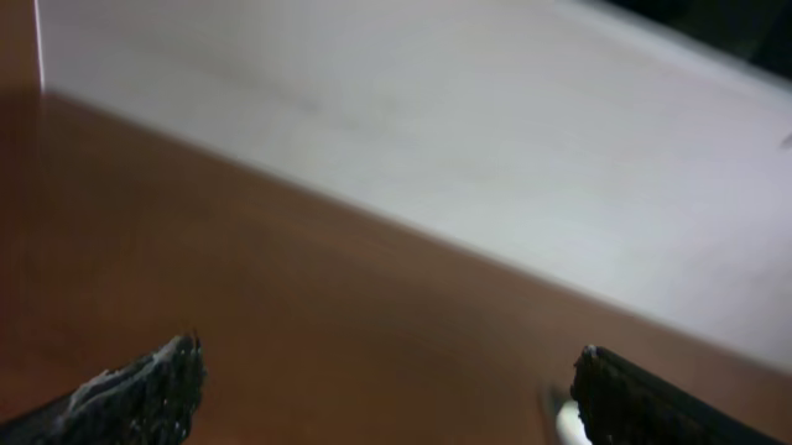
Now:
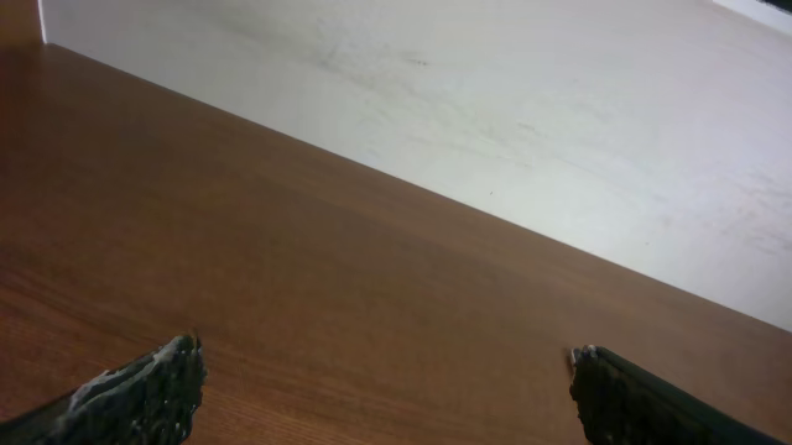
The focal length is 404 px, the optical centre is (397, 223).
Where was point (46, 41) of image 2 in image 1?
[44, 86]
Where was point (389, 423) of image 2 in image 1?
out of view
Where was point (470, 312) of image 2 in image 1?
[450, 352]
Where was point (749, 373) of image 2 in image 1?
[721, 405]
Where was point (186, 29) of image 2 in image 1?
[180, 76]
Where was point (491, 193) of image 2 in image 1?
[473, 230]
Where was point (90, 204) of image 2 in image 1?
[85, 254]
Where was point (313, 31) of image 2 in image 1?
[302, 80]
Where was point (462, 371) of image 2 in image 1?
[440, 413]
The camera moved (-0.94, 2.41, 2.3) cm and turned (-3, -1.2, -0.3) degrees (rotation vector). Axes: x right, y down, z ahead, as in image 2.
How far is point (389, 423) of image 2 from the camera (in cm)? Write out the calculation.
Match in image 1: out of view, so can't triangulate
Estimated depth ≈ 27.4 cm
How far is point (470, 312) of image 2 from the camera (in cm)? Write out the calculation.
Match in image 1: (450, 352)
Lens distortion: small
Without the rotation = (450, 352) rotated by (3, 1.2, 0.3) degrees = (457, 330)
Disparity in y = 330 − 312 = 18 px
Pixels from centre = 330 − 223 = 107 px
Depth = (focal length × move down − pixels from centre × move ahead) ÷ disparity = (404 × 2.41 − 107 × 2.3) ÷ 18 = (973.64 − 246.1) ÷ 18 = 727.54 ÷ 18 = 40.4 cm
